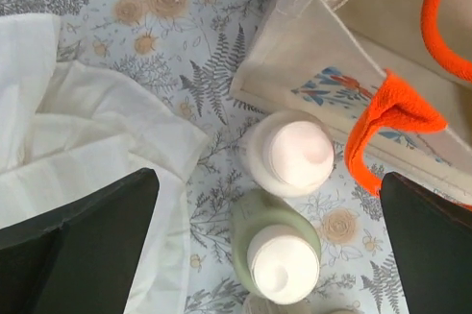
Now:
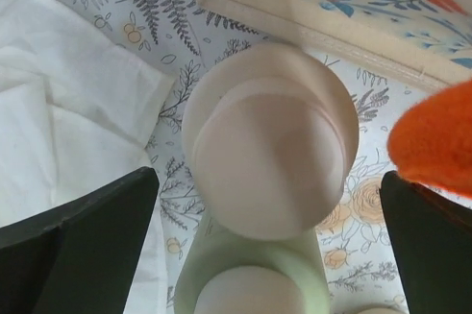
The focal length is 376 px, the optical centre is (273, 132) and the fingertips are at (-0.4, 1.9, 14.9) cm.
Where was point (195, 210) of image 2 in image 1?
[214, 232]
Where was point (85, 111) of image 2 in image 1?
[150, 157]
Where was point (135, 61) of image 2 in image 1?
[189, 125]
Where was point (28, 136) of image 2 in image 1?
[115, 170]
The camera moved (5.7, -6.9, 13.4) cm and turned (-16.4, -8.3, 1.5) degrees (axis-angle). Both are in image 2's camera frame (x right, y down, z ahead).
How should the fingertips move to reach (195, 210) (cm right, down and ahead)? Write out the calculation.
In image 1: (214, 232)
Lens distortion: small
Corrected for the turn = (214, 232) rotated by (16.4, 8.3, -1.5) degrees = (271, 122)
Parallax in y = 122 - 210 = -88 px
Pixels from centre = 122 - 132 = -10 px
Depth = (focal length · move down - pixels from centre · move ahead) / parallax = (376 · (-6.9) - (-10) · 13.4) / (-88) = (-2594.4 - (-134)) / (-88) = -2460.4 / (-88) = 28.0 cm
Right of the camera = (x - centre x) · depth / focal length = (195 - 273) · 28.0 / 376 = -5.8 cm
Down from the camera = (y - centre y) · depth / focal length = (210 - 132) · 28.0 / 376 = 5.8 cm
Offset = (right, down, depth) - fingertips = (-5.8, 5.8, 28.0) - (-0.4, 1.9, 14.9) = (-5.4, 3.9, 13.1) cm
If I closed now, would that point be between the fingertips? no
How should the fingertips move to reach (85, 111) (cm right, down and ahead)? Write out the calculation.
In image 1: (150, 157)
Lens distortion: small
Corrected for the turn = (150, 157) rotated by (16.4, 8.3, -1.5) degrees = (206, 51)
Parallax in x = 206 - 85 = 121 px
Pixels from centre = 206 - 273 = -67 px
Depth = (focal length · move right - pixels from centre · move ahead) / parallax = (376 · 5.7 - (-67) · 13.4) / 121 = (2143.2 - (-897.8)) / 121 = 3041 / 121 = 25.1 cm
Right of the camera ≈ -12.7 cm
Down from the camera ≈ -1.4 cm
Offset = (right, down, depth) - fingertips = (-12.7, -1.4, 25.1) - (-0.4, 1.9, 14.9) = (-12.3, -3.3, 10.2) cm
If I closed now, would that point be between the fingertips? no
